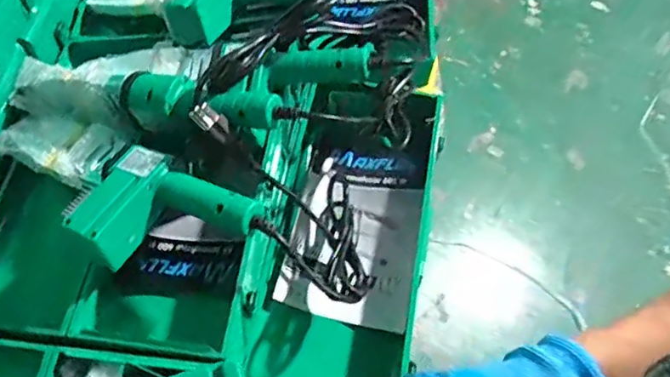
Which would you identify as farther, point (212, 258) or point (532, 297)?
point (532, 297)

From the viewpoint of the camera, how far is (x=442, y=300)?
1.378 m

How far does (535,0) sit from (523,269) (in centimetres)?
79.7

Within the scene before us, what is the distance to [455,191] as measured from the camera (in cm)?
150.3

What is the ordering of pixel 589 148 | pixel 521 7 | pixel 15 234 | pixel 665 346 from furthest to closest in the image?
pixel 521 7 → pixel 589 148 → pixel 15 234 → pixel 665 346

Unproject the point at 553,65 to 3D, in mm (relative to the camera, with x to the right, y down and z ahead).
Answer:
(598, -346, 1667)

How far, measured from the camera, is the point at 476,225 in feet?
4.713

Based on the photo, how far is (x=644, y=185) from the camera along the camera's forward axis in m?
1.565

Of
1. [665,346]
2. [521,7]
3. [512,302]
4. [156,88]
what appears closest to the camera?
[665,346]

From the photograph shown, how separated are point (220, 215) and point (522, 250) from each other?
1.097m

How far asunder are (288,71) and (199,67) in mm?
107

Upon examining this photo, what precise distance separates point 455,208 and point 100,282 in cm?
108.5

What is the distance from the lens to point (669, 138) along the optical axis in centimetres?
164.4

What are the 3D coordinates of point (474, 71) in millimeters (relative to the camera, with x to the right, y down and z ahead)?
(363, -313, 1566)

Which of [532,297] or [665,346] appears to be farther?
[532,297]

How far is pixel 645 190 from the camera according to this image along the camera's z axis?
156.0 cm

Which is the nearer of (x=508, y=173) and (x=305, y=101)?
(x=305, y=101)

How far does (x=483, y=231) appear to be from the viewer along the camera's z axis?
4.708 ft

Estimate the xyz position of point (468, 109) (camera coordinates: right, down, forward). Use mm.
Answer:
(344, -210, 1551)

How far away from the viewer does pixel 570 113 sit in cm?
157.3

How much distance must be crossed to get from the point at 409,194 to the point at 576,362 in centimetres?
32.7

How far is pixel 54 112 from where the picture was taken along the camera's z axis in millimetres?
613

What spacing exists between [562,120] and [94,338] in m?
1.379
